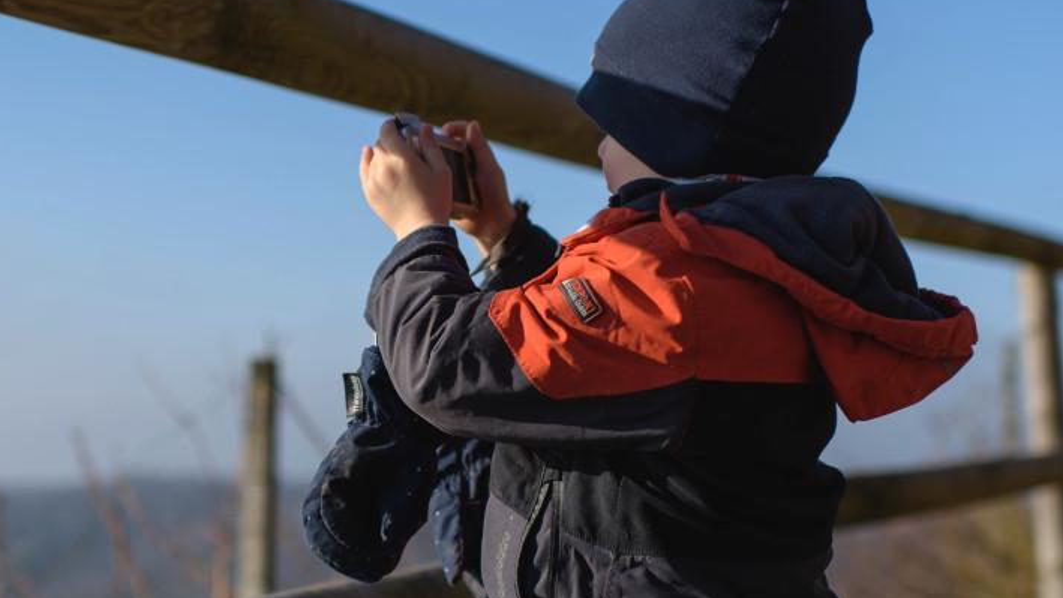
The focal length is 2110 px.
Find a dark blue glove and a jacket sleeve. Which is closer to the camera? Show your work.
Dark blue glove: pixel (393, 484), depth ≈ 155.8 cm
Jacket sleeve: pixel (488, 364), depth ≈ 140.2 cm
Depths: 140.2 < 155.8
Closer: jacket sleeve
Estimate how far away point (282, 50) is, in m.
1.792
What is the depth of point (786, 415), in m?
1.466
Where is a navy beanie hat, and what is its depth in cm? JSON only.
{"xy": [732, 57], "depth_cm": 148.1}
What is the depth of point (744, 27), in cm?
148.0
